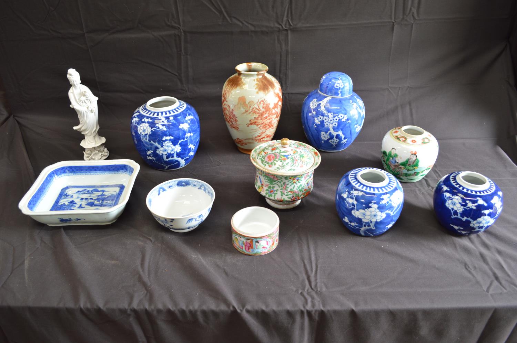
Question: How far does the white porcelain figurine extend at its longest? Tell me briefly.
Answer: Maybe 21 cm.

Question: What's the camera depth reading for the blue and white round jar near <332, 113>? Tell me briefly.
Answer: Somewhere near 126 cm.

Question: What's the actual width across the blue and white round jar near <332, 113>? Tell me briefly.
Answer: 14 cm or so.

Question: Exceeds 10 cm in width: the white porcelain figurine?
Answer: no

